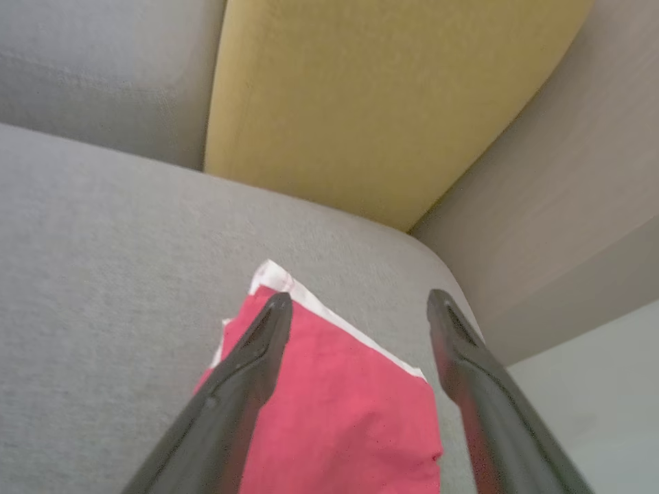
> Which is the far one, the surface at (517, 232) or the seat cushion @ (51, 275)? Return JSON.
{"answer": "surface at (517, 232)"}
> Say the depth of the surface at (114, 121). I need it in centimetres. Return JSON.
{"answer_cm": 38.6}
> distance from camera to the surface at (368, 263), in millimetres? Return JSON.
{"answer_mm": 313}
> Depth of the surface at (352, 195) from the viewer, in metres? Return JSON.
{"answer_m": 0.428}
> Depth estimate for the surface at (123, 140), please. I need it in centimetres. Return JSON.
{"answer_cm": 39.8}
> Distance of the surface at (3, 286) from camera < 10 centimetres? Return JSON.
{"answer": false}
